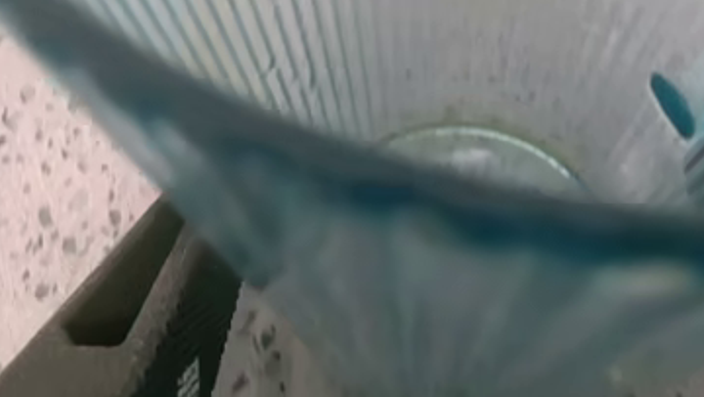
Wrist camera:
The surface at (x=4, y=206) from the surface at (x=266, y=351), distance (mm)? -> ~66 millimetres.
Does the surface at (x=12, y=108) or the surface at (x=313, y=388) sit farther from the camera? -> The surface at (x=12, y=108).
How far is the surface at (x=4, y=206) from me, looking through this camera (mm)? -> ~144 millimetres.
